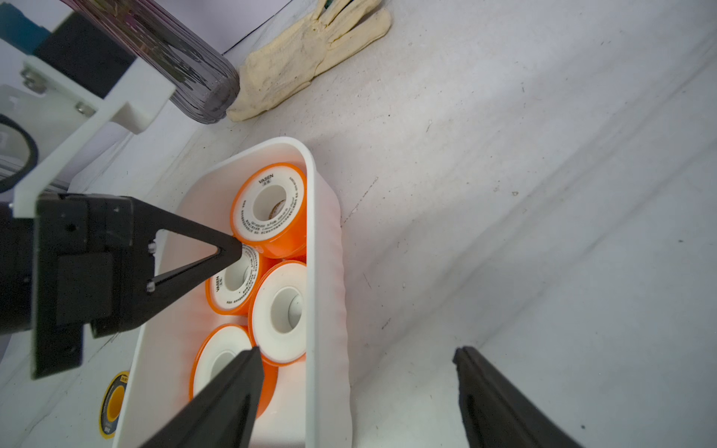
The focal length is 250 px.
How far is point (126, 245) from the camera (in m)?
0.126
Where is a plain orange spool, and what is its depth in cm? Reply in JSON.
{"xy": [275, 374], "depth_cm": 20.3}
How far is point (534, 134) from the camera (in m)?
0.183
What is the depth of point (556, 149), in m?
0.174
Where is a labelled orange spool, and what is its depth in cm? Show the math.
Position in the image: (267, 217)
Edges: (268, 165), (268, 257)
Apparent span = 257 - 165 = 92 px
Actual span ≈ 7.3 cm
Depth = focal length × actual span / apparent span = 250 × 7.3 / 92 = 19.8 cm
